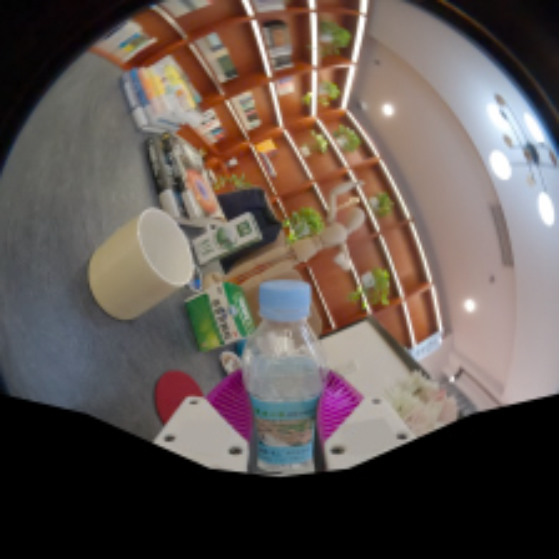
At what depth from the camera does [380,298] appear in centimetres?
209.9

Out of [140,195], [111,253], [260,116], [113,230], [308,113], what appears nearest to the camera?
[111,253]

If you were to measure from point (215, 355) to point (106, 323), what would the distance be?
0.205 meters

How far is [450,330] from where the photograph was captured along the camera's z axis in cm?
209.4

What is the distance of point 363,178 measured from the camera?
2194 millimetres

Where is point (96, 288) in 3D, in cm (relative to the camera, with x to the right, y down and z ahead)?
(-17.4, 0.9, 14.8)

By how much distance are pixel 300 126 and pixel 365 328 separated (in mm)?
2292

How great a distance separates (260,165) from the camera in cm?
222.4

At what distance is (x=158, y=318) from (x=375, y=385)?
28.65 inches

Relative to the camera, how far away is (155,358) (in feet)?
0.683

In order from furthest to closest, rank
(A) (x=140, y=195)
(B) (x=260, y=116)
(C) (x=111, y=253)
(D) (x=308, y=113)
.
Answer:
1. (D) (x=308, y=113)
2. (B) (x=260, y=116)
3. (A) (x=140, y=195)
4. (C) (x=111, y=253)

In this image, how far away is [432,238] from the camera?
1976 millimetres

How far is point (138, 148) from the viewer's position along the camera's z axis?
0.958 feet

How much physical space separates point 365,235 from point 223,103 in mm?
2061

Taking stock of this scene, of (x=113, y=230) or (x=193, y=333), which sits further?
(x=193, y=333)

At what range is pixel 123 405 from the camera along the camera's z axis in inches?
5.14

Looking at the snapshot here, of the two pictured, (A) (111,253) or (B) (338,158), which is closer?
(A) (111,253)

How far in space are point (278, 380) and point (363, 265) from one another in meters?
2.381

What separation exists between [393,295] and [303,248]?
2.288m

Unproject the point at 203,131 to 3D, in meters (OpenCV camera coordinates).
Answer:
(-0.785, -1.491, 1.726)

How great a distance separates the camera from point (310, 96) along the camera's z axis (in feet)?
5.312

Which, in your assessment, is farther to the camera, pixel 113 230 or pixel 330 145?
pixel 330 145

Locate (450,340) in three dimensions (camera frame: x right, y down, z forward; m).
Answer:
(2.135, 0.785, 2.018)
